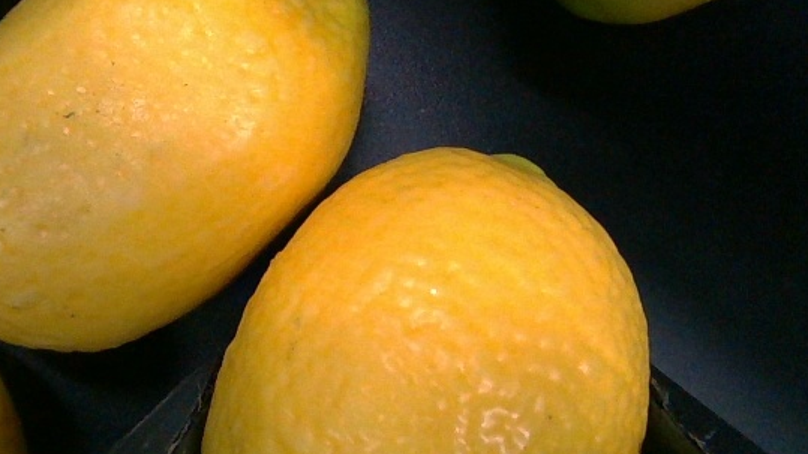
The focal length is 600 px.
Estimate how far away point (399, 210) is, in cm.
7.3
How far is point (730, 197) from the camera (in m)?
0.14
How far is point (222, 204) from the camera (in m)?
0.08
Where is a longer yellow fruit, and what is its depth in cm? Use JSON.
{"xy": [108, 156], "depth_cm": 7.6}
